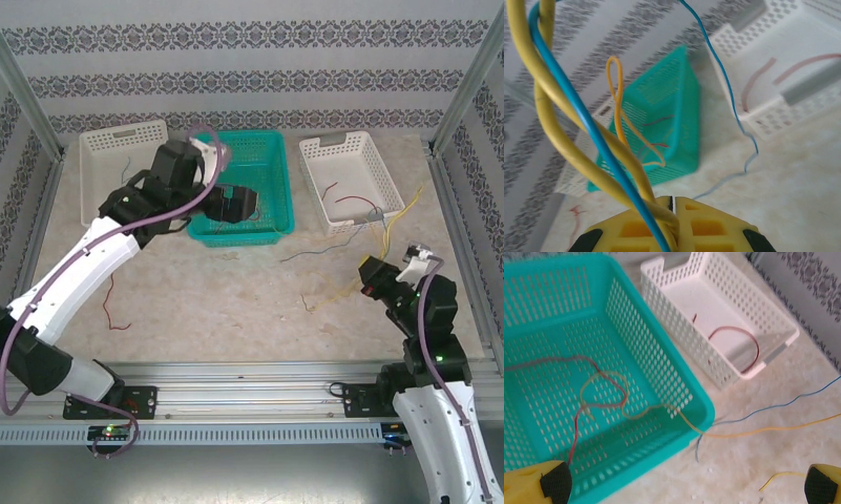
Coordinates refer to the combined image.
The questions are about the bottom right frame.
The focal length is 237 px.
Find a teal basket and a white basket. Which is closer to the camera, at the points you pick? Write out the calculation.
Teal basket: at (648, 333), depth ≈ 37.9 cm
White basket: at (677, 308), depth ≈ 42.2 cm
Depths: 37.9 < 42.2
Closer to the camera: teal basket
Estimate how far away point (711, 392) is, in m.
0.466
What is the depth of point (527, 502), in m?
0.071
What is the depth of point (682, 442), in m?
0.298
